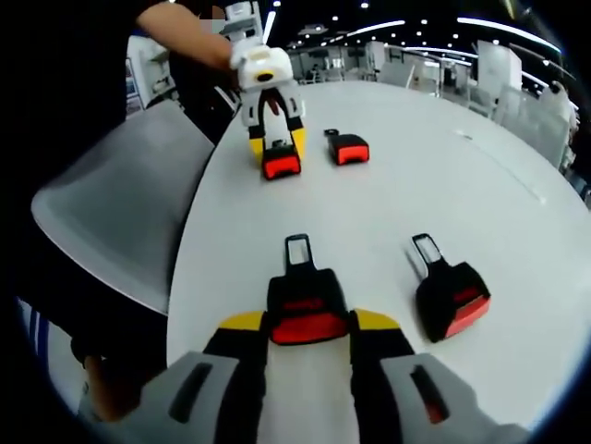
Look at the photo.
Report the point-to-point distance between point (x=347, y=306) and point (x=458, y=217).
(a) 160 mm
(b) 92 mm
a
Which is more close to camera, point (x=458, y=217) or point (x=419, y=191)?
(a) point (x=458, y=217)
(b) point (x=419, y=191)
a
Under 90 mm from the camera, point (x=313, y=208)?
(a) No
(b) Yes
a
How far away does point (x=153, y=203) sit from the point where this was shot?
(a) 313 mm
(b) 137 mm
(c) 207 mm
c
Judging from the image, how far is point (x=419, y=191) from point (x=153, y=203)?
(a) 345 mm
(b) 171 mm
a
Point (x=379, y=77) — depth?
(a) 1272 mm
(b) 5345 mm
(c) 2608 mm
a
